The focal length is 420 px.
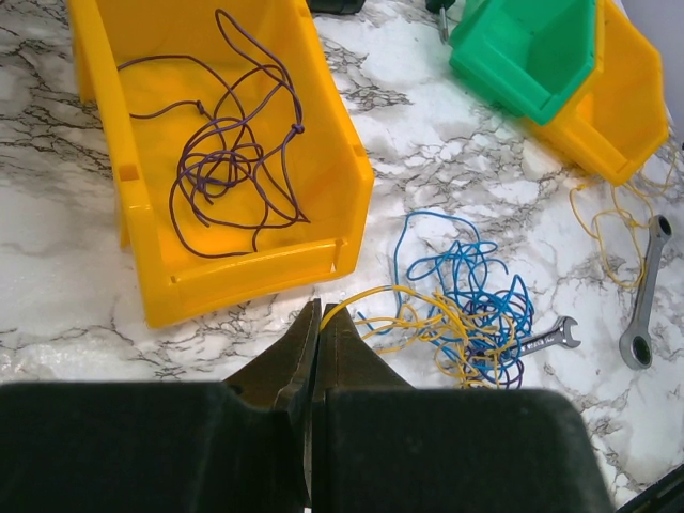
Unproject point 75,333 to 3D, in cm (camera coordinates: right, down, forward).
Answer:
(-13.3, 3.6, 20.5)

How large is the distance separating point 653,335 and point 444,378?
0.302 m

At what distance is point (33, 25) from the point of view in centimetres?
23.9

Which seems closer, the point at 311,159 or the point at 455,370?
the point at 311,159

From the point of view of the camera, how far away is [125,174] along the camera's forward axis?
16.4cm

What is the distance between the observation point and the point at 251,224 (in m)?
0.262

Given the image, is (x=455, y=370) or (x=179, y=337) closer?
(x=179, y=337)

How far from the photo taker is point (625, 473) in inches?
14.29

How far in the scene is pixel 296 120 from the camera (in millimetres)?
234

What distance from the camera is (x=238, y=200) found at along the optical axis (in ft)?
0.863

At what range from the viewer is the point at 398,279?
308 millimetres

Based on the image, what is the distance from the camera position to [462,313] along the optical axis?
31.8 cm

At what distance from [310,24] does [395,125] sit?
0.139 meters

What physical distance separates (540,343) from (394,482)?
37.1cm

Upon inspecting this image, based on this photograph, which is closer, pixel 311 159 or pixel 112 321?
pixel 112 321

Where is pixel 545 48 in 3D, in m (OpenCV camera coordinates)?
(0.227, -0.241, 0.469)

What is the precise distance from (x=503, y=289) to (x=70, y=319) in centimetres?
31.3
